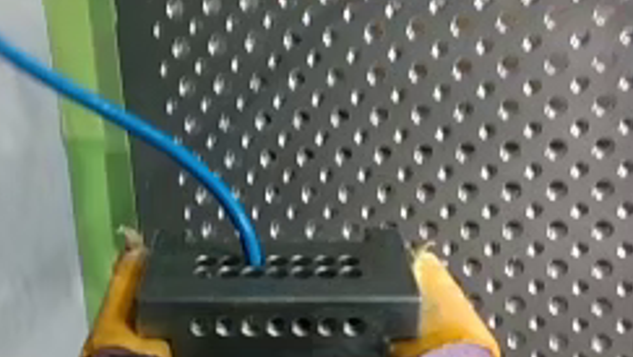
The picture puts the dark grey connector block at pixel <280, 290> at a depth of 4.4 in.
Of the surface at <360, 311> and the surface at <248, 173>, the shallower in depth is the surface at <360, 311>.
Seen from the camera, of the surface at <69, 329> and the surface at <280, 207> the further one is the surface at <69, 329>.
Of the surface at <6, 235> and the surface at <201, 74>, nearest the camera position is the surface at <201, 74>.
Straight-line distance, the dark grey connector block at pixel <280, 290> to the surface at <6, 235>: 16.1 in.
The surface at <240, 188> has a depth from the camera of 16.6 in.
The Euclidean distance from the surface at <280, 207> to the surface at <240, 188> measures 0.9 in.
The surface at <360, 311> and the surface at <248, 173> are 12.2 in apart.
